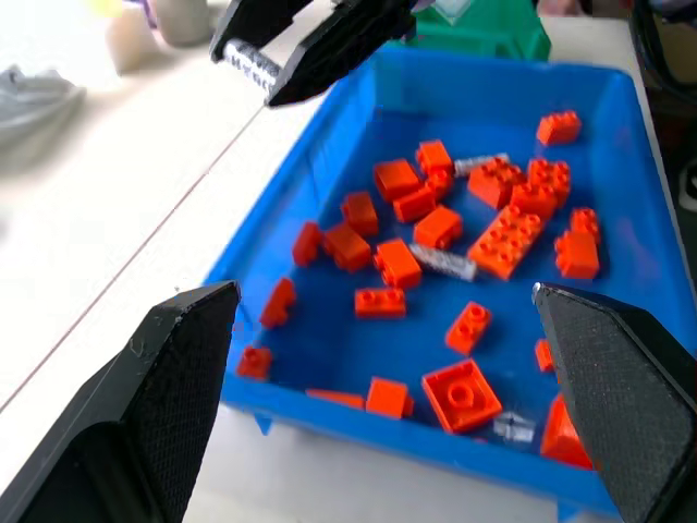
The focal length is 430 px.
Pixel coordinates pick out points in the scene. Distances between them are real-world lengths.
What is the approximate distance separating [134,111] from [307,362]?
353 millimetres

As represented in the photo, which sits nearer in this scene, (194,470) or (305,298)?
(194,470)

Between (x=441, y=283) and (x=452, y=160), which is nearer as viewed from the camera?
(x=441, y=283)

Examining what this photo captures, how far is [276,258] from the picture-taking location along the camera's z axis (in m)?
0.270

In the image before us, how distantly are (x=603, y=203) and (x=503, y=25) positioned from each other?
256mm

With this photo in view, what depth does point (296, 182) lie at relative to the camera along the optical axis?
0.928 ft

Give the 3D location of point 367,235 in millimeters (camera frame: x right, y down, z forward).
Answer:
(14, -21, 306)

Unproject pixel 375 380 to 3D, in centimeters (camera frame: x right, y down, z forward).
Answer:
(1.4, 5.9, 22.1)

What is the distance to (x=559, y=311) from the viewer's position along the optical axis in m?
0.090

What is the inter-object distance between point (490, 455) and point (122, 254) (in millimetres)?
277

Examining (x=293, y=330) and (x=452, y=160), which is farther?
(x=452, y=160)

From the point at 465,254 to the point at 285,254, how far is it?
0.395 feet

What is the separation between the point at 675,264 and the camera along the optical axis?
0.212 meters

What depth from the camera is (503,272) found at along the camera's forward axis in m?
0.271

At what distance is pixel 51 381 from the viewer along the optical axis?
0.813 feet

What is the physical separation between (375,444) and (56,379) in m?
0.198

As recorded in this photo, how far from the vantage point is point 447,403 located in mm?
218

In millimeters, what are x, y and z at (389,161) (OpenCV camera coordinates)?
(35, -88, 363)

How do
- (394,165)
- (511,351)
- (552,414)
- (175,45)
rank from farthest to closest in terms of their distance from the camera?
(175,45) > (394,165) > (511,351) > (552,414)

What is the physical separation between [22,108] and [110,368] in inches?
17.52

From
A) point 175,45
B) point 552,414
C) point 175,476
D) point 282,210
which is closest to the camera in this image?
point 175,476

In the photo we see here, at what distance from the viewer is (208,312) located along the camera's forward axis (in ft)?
0.265

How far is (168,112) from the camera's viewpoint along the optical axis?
44.0 cm
